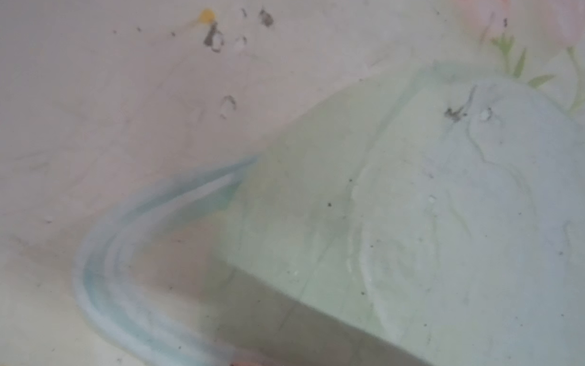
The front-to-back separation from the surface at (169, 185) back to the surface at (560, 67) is 0.046 metres.
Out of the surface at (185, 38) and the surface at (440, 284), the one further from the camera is the surface at (440, 284).
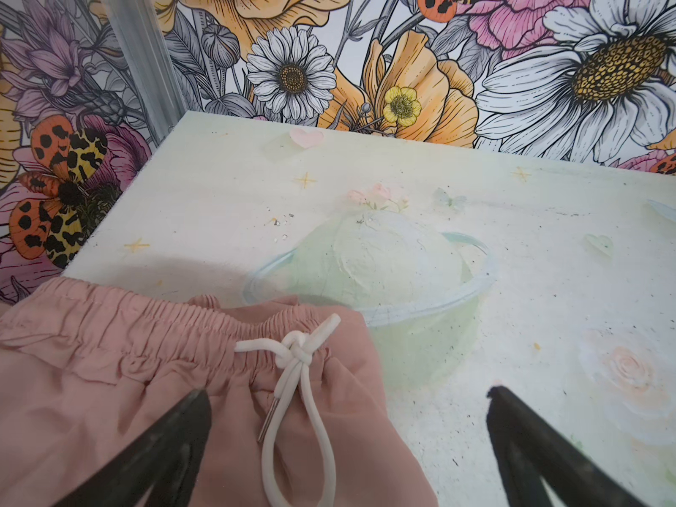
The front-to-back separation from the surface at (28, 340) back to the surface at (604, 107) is 0.227 metres.
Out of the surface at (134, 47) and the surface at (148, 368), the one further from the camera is the surface at (134, 47).
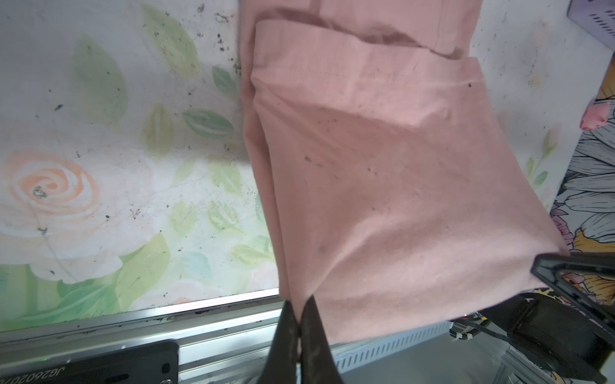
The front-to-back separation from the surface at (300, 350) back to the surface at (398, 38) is 0.132 metres.
